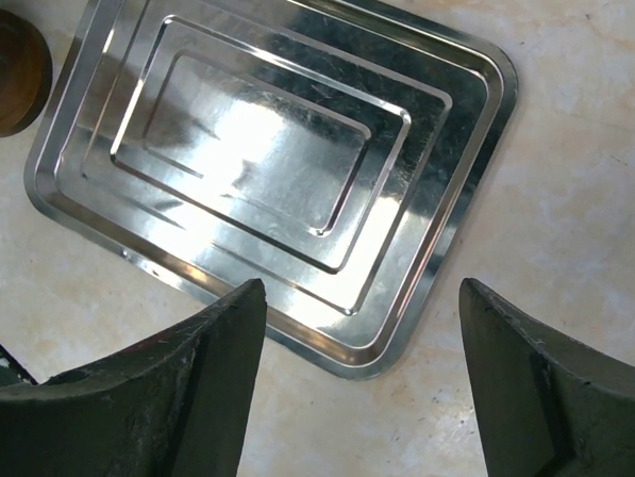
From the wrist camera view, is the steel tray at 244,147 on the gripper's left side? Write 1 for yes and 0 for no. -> 1
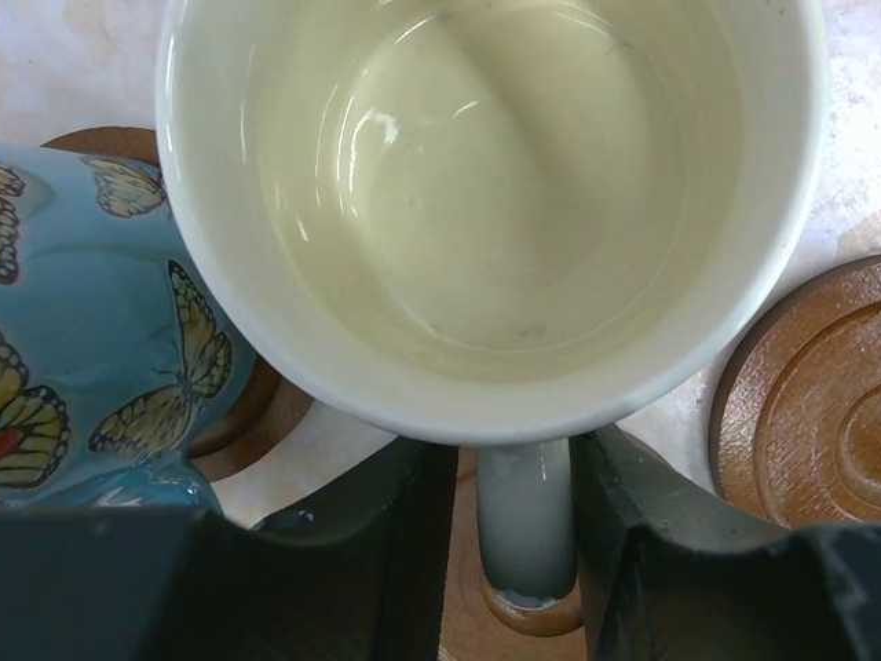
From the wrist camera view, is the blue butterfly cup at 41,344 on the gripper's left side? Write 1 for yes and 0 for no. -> 1
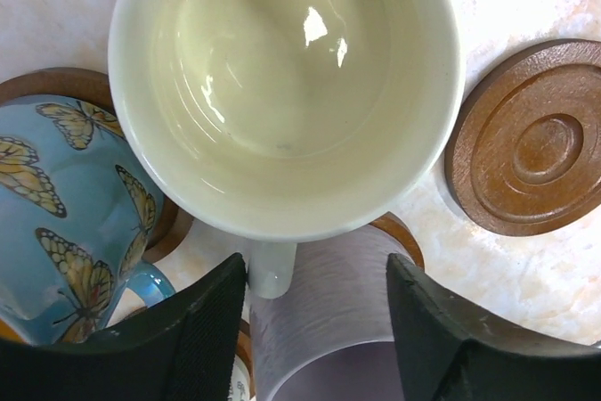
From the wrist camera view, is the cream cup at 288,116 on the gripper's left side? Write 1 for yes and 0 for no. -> 1
